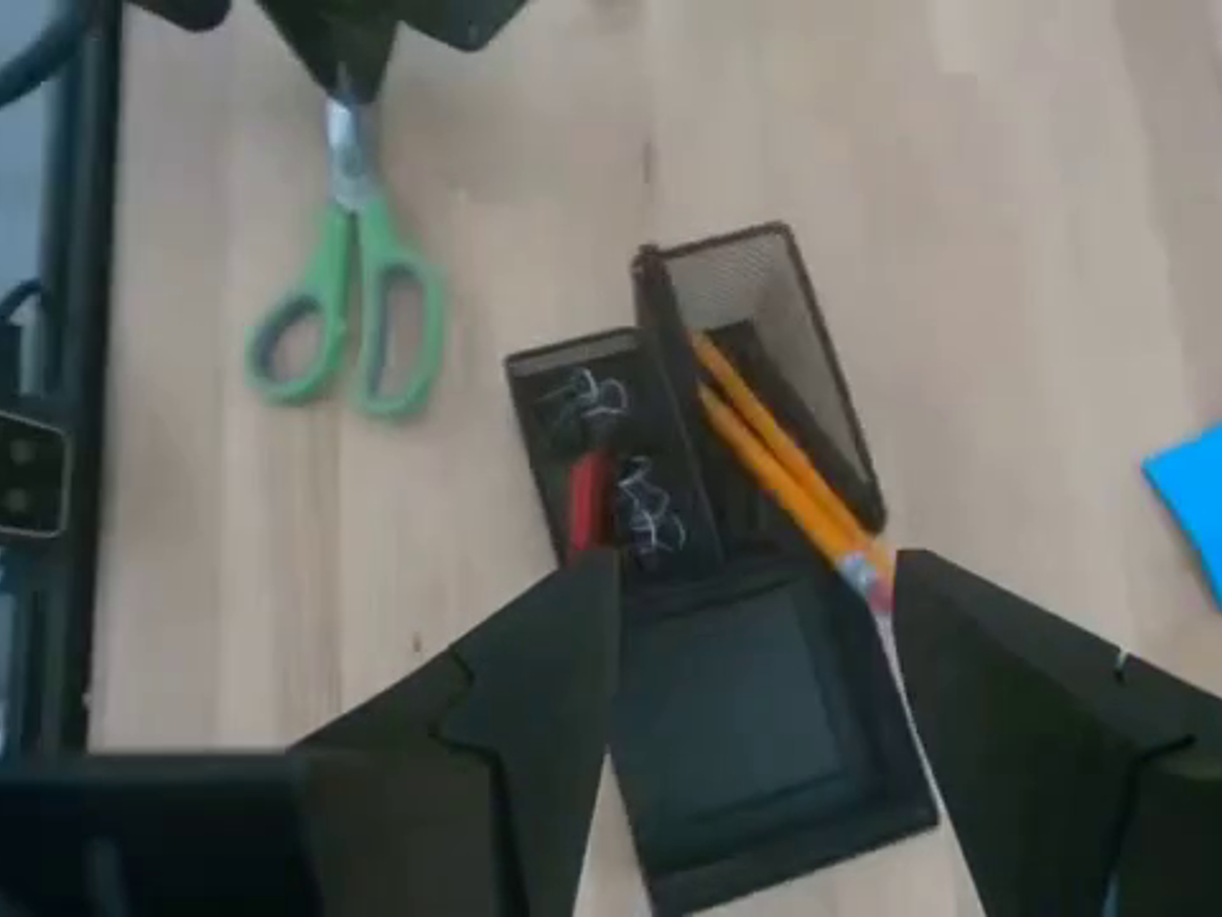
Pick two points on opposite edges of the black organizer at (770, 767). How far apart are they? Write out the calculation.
Physical size ≈ 21.7 cm
Edge pixels: (642, 251), (813, 870)
Size in pixels = √((813 − 642)² + (870 − 251)²) = 642 px
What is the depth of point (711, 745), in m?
0.33
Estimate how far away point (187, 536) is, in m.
0.33
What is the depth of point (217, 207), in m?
0.36
